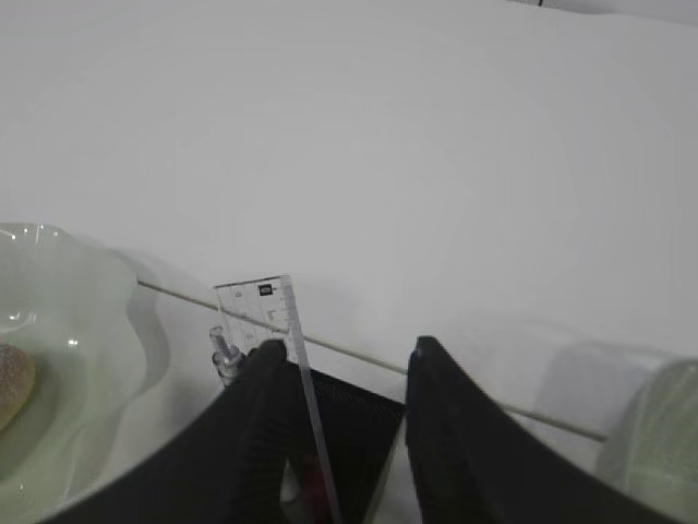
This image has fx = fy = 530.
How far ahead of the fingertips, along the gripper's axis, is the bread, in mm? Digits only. 150
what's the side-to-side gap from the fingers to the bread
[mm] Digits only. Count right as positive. -182
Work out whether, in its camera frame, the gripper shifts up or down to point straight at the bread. down
